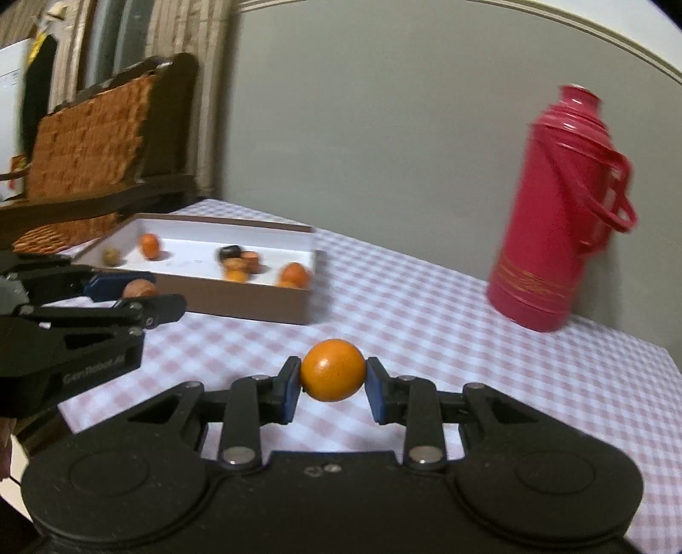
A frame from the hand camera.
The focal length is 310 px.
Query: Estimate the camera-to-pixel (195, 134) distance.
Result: 0.708 metres.
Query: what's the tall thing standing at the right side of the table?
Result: It's a red thermos flask with a handle.
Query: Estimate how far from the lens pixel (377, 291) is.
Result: It's roughly 0.447 metres from the lens.
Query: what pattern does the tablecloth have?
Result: It has a checked pattern in white and pale purple.
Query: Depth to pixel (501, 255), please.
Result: 0.452 metres or so.
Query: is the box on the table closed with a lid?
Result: No, it's open at the top.
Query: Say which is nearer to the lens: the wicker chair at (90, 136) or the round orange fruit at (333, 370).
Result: The round orange fruit is closer.
